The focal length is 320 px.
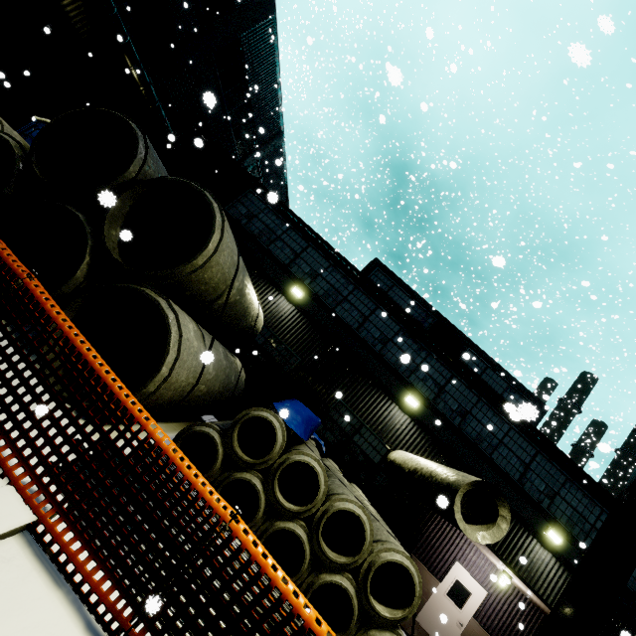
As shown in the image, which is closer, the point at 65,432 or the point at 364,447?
the point at 65,432

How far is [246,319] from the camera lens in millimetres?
8586

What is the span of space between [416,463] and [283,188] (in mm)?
26307

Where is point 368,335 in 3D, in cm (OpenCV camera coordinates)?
(197, 68, 1250)

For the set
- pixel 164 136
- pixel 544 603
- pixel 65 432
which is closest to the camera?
pixel 65 432

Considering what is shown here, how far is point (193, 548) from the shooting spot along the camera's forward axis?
2.57m

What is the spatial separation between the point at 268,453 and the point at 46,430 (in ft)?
13.2

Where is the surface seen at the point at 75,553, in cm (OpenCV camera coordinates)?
(-189, 183, 248)

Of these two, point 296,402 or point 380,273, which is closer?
point 296,402

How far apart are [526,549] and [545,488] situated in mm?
2091

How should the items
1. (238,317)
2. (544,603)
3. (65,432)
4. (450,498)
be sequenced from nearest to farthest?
1. (65,432)
2. (450,498)
3. (238,317)
4. (544,603)

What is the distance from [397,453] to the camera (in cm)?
1058

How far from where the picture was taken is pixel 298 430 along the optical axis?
251 inches

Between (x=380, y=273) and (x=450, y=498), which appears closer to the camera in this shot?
(x=450, y=498)

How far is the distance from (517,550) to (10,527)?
13452 millimetres

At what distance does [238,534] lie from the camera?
2564mm

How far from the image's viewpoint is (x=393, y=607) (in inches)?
208

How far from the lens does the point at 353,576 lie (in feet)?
18.0

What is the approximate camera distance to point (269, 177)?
85.9 ft

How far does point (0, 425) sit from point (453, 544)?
14.6 meters

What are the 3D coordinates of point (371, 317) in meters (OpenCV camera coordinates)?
(2.13, -0.02, 12.72)

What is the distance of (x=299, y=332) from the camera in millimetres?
12258

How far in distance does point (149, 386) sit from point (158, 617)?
2.74 metres
